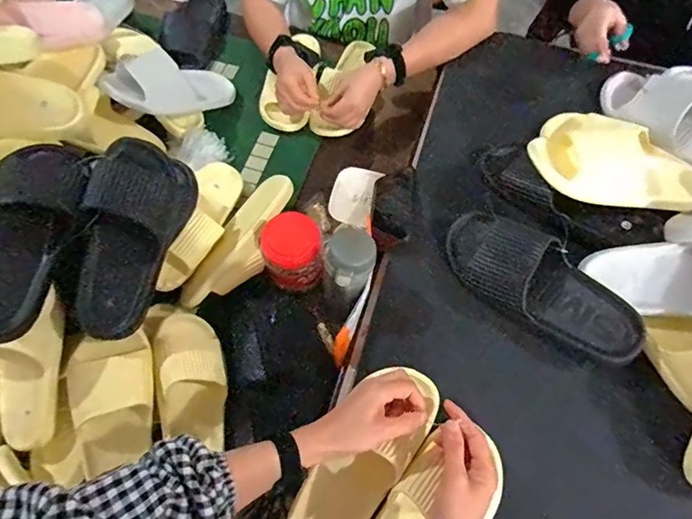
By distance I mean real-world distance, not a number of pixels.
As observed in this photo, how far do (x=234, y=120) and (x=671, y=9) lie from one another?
0.903m

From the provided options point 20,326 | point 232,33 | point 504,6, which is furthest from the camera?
point 504,6

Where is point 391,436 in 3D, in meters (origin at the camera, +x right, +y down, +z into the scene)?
(0.047, 0.185, 0.467)

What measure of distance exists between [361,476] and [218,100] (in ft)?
2.370

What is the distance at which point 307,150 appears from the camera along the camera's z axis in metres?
0.891

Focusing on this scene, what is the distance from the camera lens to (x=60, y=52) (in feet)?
2.302

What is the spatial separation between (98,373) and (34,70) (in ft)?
1.555

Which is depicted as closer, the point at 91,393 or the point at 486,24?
the point at 91,393

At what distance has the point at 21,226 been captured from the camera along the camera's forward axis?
0.541 meters

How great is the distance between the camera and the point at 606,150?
2.045ft

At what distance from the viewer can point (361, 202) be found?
76.3 cm

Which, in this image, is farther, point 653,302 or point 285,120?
point 285,120

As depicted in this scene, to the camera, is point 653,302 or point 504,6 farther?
point 504,6

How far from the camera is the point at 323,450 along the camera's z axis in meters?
0.456

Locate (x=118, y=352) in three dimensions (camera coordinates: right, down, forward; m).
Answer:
(-0.302, 0.124, 0.596)

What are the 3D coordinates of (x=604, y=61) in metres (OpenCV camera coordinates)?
(0.448, -0.343, 0.775)

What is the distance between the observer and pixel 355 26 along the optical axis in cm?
95.6

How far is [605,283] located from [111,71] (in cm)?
84.0

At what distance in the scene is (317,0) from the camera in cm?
93.7

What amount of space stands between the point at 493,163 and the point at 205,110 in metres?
0.543

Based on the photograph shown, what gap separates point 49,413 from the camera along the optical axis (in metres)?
0.599

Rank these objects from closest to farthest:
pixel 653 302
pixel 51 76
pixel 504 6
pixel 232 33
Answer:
pixel 653 302
pixel 51 76
pixel 232 33
pixel 504 6

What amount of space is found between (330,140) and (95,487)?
2.361ft
